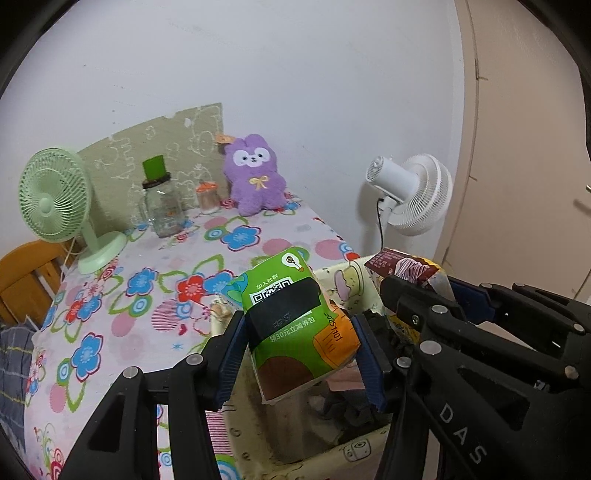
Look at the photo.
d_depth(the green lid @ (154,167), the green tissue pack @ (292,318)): 28.5 centimetres
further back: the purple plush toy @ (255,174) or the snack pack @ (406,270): The purple plush toy
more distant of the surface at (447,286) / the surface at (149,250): The surface at (149,250)
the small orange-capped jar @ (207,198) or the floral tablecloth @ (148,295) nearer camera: The floral tablecloth
